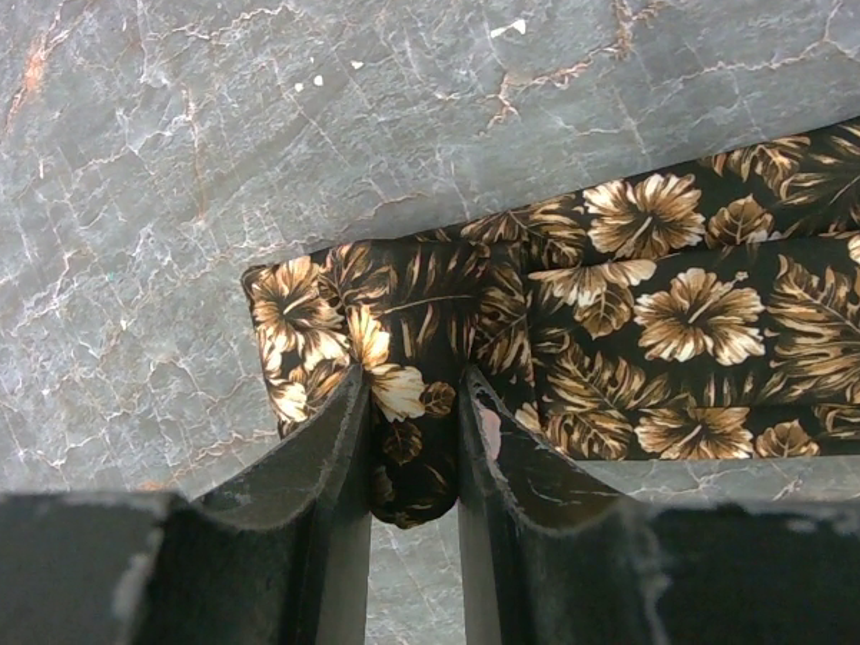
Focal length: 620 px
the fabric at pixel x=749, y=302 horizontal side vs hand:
Right.
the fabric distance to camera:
126 mm.
